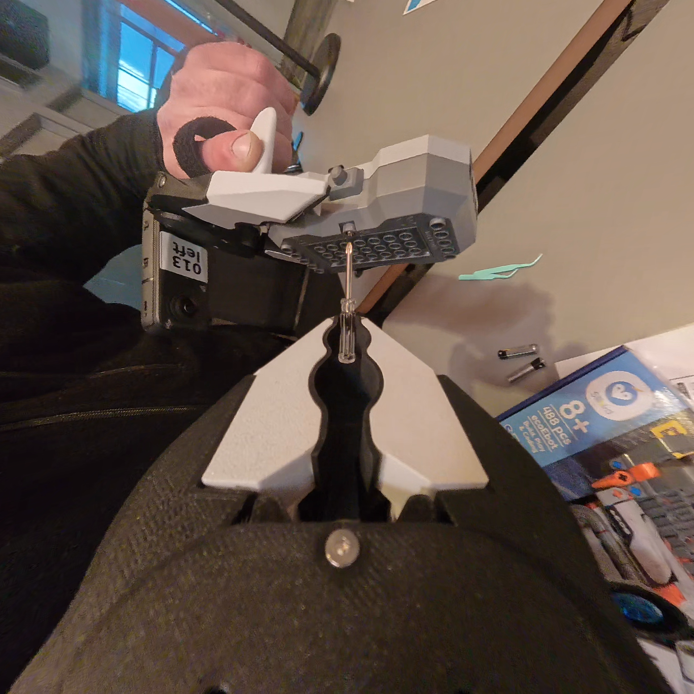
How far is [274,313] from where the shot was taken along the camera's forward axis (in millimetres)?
1552

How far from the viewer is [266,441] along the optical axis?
7.2 cm

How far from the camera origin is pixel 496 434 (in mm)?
75

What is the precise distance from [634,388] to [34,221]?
59.9 centimetres

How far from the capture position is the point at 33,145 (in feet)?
8.37

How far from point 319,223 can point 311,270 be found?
4.845ft

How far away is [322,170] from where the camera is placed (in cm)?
91.3

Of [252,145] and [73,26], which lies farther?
[73,26]

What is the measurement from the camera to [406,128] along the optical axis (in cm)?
58.8

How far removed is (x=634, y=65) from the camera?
35.0cm

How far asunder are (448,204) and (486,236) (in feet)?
1.40

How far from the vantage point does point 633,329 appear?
0.31 metres

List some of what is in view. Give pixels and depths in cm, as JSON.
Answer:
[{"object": "small screwdriver", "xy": [347, 300], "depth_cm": 14.7}, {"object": "small screw", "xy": [349, 227], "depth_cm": 13.4}, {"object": "blue box", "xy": [600, 409], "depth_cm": 27.7}]

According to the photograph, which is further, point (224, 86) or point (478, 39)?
point (478, 39)

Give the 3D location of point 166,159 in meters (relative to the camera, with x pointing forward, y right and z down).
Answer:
(0.186, -0.116, -0.120)

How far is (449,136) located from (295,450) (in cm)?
59.0

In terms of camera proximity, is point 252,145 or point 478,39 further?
point 478,39

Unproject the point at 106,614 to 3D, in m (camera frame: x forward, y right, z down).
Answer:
(0.045, -0.037, 0.041)
